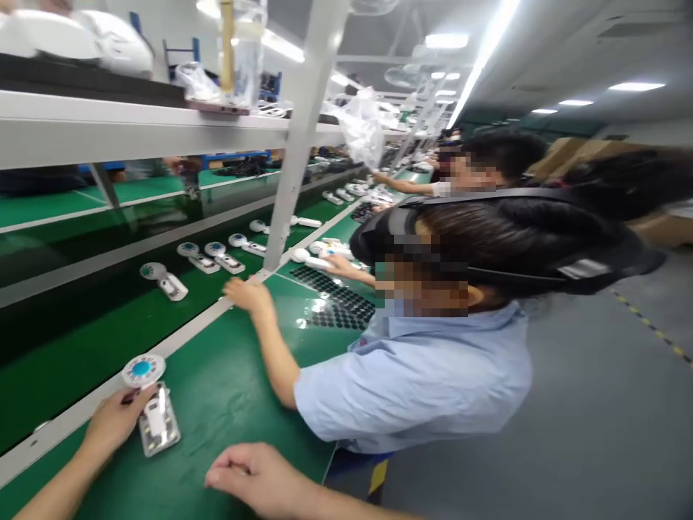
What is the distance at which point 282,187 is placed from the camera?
48.7 centimetres

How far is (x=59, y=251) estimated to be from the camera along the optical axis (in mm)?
735

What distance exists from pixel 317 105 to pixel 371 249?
1.132 feet

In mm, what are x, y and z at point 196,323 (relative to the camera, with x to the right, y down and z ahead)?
(-344, 204, 456)

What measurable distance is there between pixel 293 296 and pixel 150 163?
1.534 m

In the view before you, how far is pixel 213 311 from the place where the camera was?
504 mm

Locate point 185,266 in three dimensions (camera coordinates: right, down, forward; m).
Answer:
(-0.579, 0.036, 0.698)

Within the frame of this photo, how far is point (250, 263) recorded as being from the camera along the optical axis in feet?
2.549

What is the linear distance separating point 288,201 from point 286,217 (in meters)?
0.056

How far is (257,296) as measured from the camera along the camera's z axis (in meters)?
0.462

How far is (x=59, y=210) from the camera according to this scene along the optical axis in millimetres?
902

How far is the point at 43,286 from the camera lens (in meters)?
0.408

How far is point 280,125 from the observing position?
38.2cm

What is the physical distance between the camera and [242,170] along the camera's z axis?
163.0 centimetres

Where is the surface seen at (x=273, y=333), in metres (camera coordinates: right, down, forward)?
(-0.140, 0.193, 0.426)
